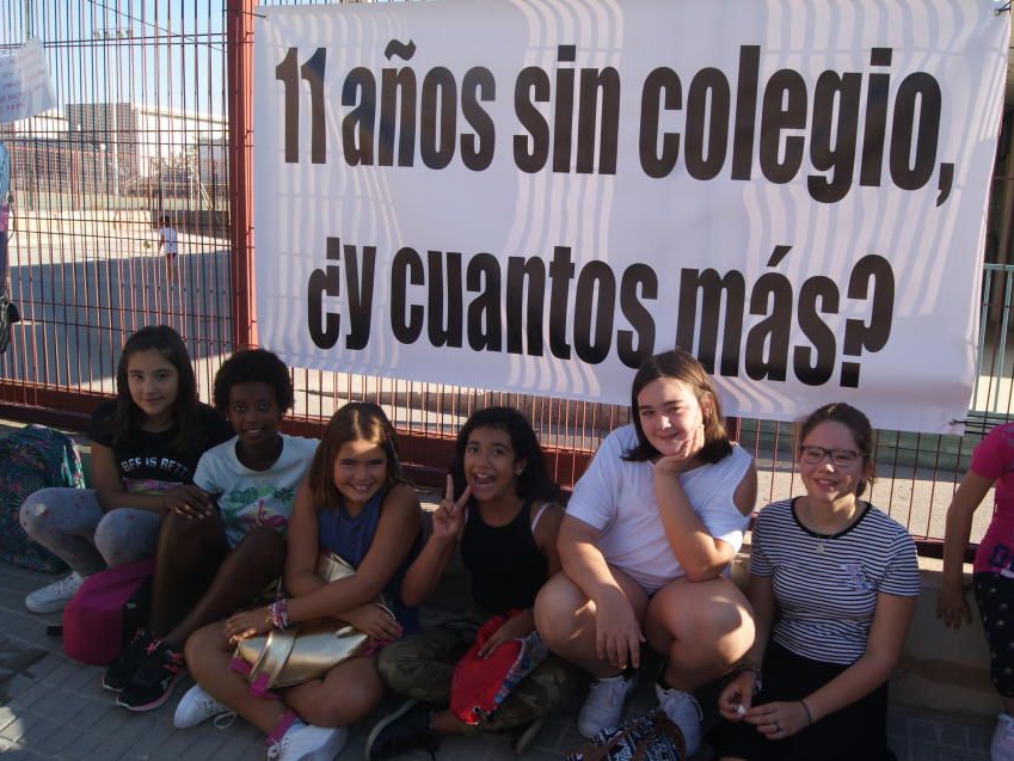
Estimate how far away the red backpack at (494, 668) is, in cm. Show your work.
Opposite edges: (534, 630), (455, 716)
Physical span ≈ 34.4 cm
Span in the image = sqrt((534 - 455)^2 + (716 - 630)^2) = 117 px
Focal length ≈ 880 px
Distance from the camera = focal length * physical span / span in the image = 880 * 34.4 / 117 = 258.7 cm
